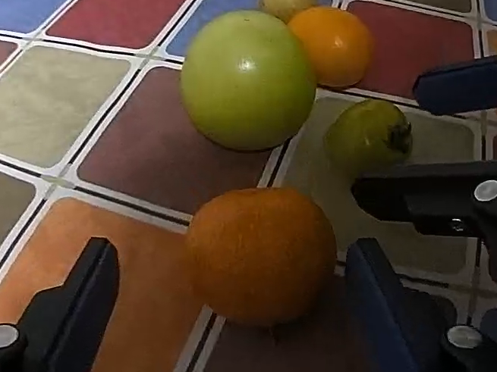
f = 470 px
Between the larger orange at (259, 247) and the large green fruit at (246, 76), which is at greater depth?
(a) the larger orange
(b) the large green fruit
b
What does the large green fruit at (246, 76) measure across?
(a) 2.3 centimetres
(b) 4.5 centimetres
b
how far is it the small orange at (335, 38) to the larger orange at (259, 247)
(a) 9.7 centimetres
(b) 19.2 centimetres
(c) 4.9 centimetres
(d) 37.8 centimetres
a
